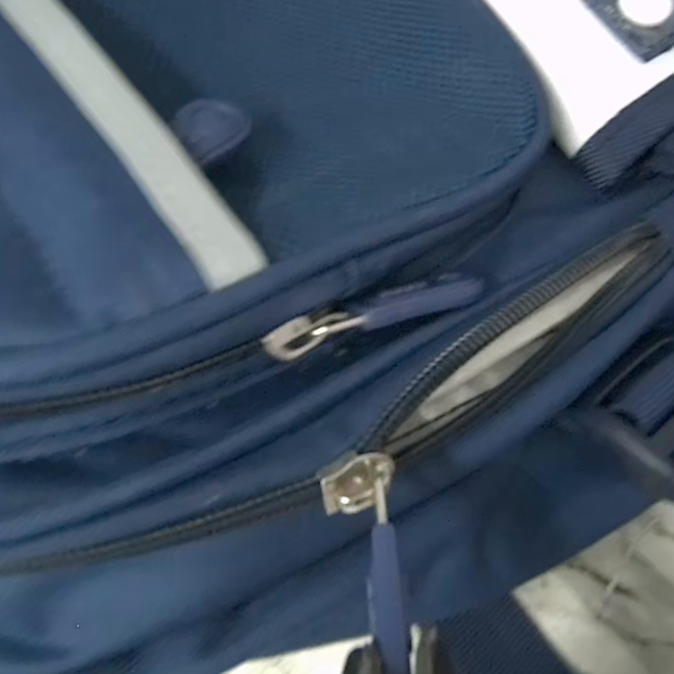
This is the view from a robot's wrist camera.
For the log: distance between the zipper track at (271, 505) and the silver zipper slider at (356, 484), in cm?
1.9 centimetres
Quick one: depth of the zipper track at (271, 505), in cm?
12.3 centimetres
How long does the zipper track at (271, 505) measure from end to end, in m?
0.076 metres
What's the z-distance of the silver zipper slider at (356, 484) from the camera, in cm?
11.5 centimetres
